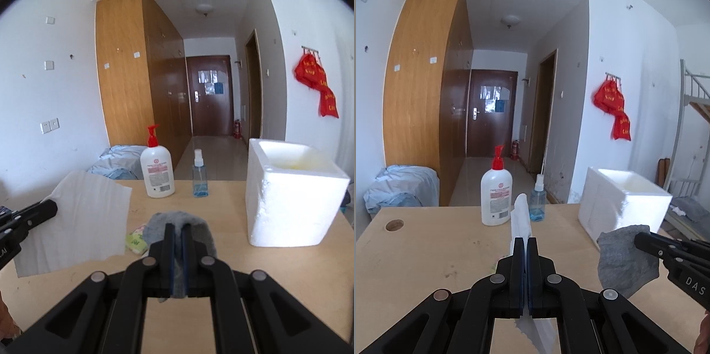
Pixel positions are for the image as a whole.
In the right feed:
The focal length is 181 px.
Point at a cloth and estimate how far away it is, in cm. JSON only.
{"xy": [623, 262], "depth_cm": 16.7}
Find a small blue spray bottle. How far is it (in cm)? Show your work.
Location: (537, 201)
Endpoints: (535, 221), (540, 173)
Span in pixels = sqrt((540 - 535)^2 + (221 - 173)^2) = 48 px
True span ≈ 13.3 cm
Depth = focal length * true span / span in pixels = 181 * 13.3 / 48 = 50.2 cm
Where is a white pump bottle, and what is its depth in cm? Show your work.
Location: (495, 197)
Endpoints: (496, 146), (496, 225)
Span in pixels = 225 - 146 = 79 px
True span ≈ 19.6 cm
Depth = focal length * true span / span in pixels = 181 * 19.6 / 79 = 44.9 cm
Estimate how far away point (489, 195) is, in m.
0.42
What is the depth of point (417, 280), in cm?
26.6
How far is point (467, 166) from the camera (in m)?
3.32
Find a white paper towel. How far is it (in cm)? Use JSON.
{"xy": [521, 218], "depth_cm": 14.2}
